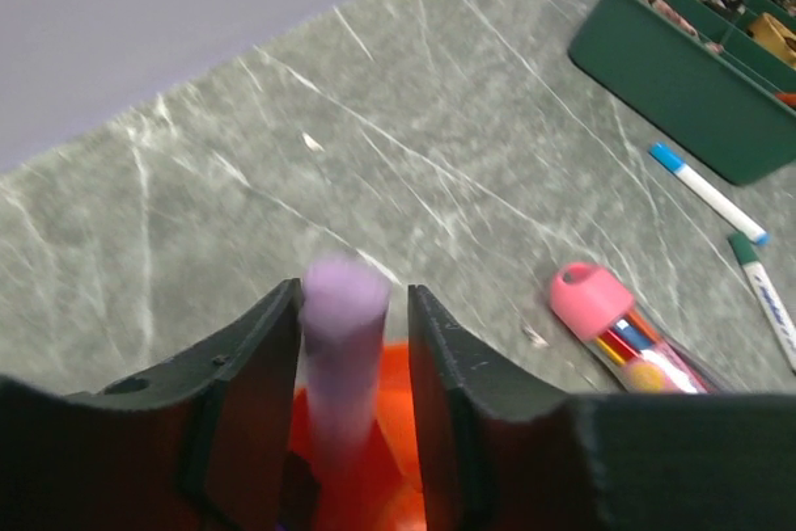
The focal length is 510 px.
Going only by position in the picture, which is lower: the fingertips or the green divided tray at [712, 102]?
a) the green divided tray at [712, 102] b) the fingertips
b)
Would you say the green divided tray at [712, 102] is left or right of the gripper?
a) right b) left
a)
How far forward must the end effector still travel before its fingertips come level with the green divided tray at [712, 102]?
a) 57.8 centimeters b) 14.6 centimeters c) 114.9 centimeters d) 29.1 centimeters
d)
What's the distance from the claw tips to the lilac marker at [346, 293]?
1.4 centimeters
